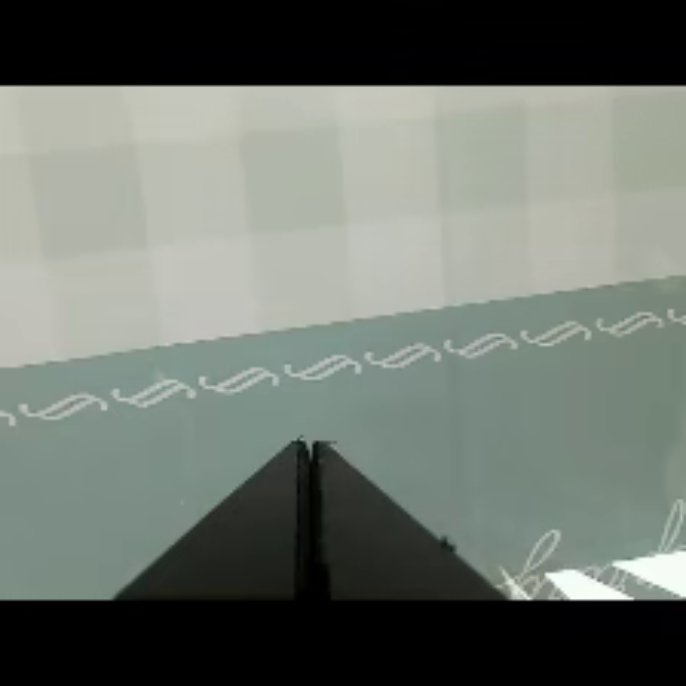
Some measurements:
Query: Point x=528, y=534 is how far from point x=255, y=133?
a. 36.6 cm
b. 21.2 cm
Result: b. 21.2 cm
Query: I'd like the distance from the camera to point x=525, y=105.
a. 117.4 cm
b. 15.1 cm
c. 59.3 cm
d. 29.9 cm
Result: d. 29.9 cm
Query: I want the depth gap: how far behind point x=124, y=335 is point x=528, y=534?
a. 1.0 cm
b. 2.9 cm
c. 1.7 cm
d. 4.8 cm
Result: d. 4.8 cm
Query: Let me know the depth of point x=255, y=133.
a. 59.0 cm
b. 28.2 cm
Result: b. 28.2 cm
Query: Along the viewing direction, how far away is point x=65, y=543?
a. 46.6 cm
b. 29.8 cm
Result: b. 29.8 cm
Query: Find the distance between point x=261, y=338 and the camera.
a. 29.8 cm
b. 19.4 cm
Result: a. 29.8 cm
